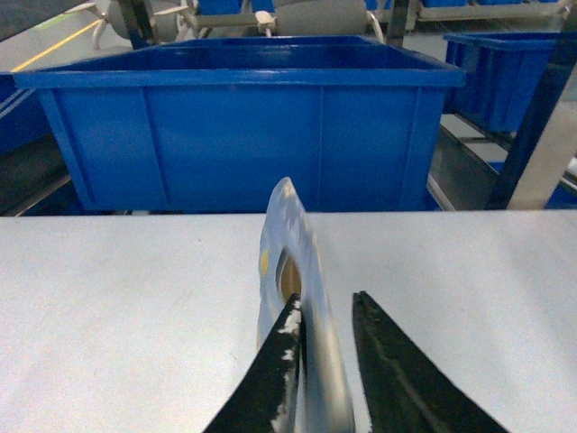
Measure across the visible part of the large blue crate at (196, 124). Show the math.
Physical span ≈ 42.8 cm
Edge pixels: (53, 126), (438, 123)
Apparent span = √((438 - 53)² + (126 - 123)²) = 385 px
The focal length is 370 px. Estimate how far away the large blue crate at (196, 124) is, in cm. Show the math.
Depth = focal length · physical span / apparent span = 370 · 42.8 / 385 = 41.1 cm
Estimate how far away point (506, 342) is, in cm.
26.2
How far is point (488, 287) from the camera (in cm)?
30.1
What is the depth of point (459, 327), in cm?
27.3
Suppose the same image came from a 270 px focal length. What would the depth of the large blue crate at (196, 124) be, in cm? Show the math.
Depth = focal length · physical span / apparent span = 270 · 42.8 / 385 = 30.0 cm
